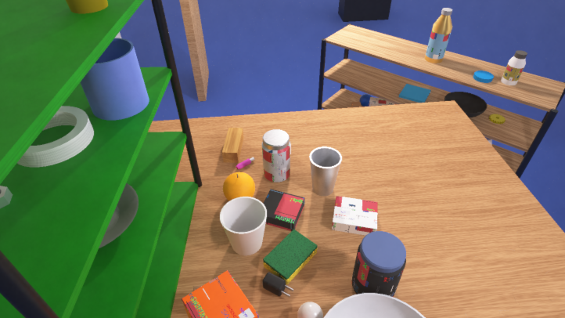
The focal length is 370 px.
### What's farther from the viewpoint: pixel (374, 215) or the jar at pixel (379, 264)?
Pixel (374, 215)

### Who's farther from the camera here, pixel (51, 66) or the ball at pixel (310, 316)?
The ball at pixel (310, 316)

### Distance, the jar at pixel (379, 264) to the ball at pixel (310, 316)?
5.5 in

### Range to pixel (162, 261)?
27.8 in

### Which lies at the greater depth: pixel (52, 157) or pixel (464, 66)?
Pixel (464, 66)

### Need depth of pixel (444, 305) from the camera.
25.6 in

### Tell me how far into the scene pixel (277, 173) sits, measured from the camera.
33.4 in

